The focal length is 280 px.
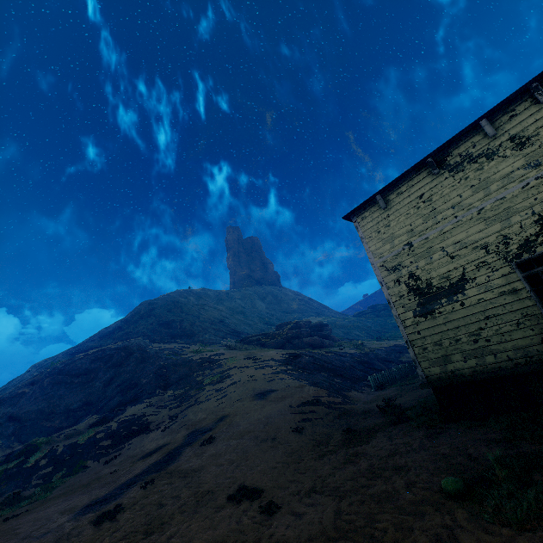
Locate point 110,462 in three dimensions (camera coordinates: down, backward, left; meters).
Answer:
(9.61, -13.82, 8.09)

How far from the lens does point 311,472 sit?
6.71 metres

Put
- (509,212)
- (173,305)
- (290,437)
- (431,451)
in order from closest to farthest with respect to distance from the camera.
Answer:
(431,451) < (509,212) < (290,437) < (173,305)

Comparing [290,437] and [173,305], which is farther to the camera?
[173,305]

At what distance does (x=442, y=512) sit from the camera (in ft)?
12.4

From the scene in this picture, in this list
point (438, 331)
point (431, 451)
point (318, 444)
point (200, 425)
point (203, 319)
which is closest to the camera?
point (431, 451)

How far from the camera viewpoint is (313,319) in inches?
2569

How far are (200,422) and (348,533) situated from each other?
1163 centimetres

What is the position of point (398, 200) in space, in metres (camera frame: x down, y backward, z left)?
(-2.35, -9.11, -4.20)

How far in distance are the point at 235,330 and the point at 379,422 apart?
35750 millimetres

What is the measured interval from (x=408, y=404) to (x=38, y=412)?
2902 centimetres

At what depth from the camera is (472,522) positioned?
3.41 m

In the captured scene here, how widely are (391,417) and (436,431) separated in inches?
116

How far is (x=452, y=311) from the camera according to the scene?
25.5 feet

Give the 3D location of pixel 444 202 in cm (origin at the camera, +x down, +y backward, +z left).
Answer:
(-201, -808, -507)

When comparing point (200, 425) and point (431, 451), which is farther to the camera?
point (200, 425)

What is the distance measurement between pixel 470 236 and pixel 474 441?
5.01 meters

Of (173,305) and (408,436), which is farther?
(173,305)

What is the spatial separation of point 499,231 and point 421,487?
6254 millimetres

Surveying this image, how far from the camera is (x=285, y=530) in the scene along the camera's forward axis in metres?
4.43

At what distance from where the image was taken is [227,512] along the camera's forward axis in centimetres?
549

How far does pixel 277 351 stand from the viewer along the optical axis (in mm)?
25452

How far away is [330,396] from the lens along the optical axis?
13.7 m
